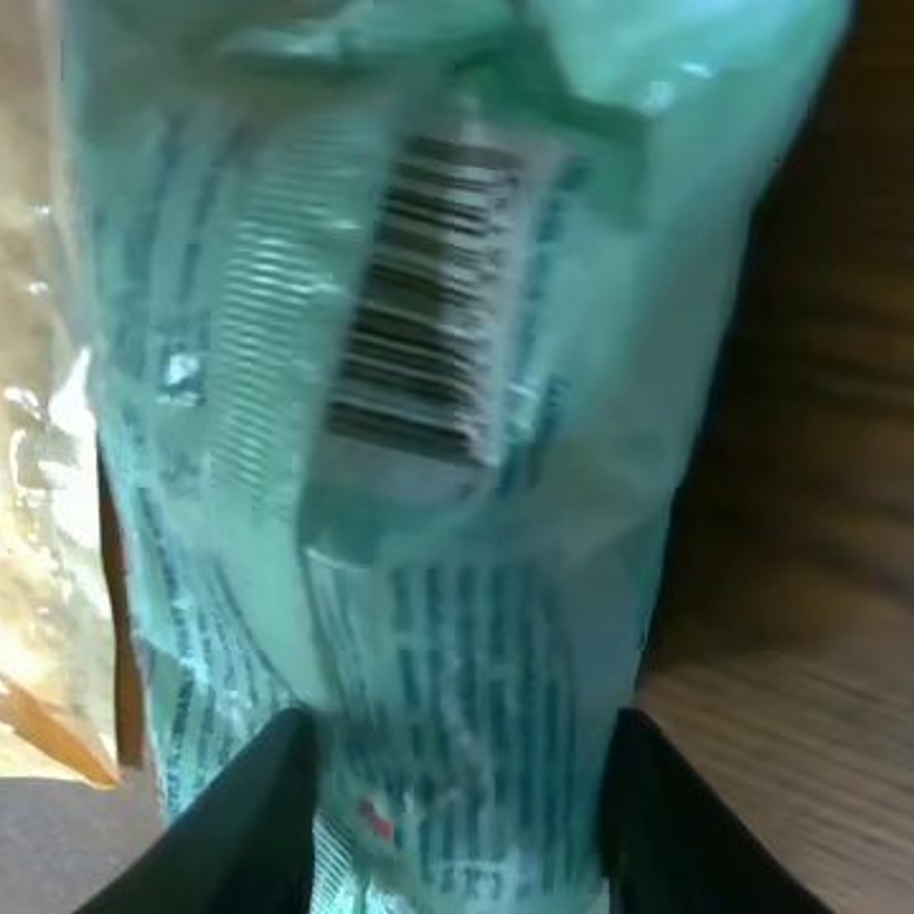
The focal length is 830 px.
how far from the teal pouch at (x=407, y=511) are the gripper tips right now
38 millimetres

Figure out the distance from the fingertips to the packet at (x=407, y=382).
49 millimetres

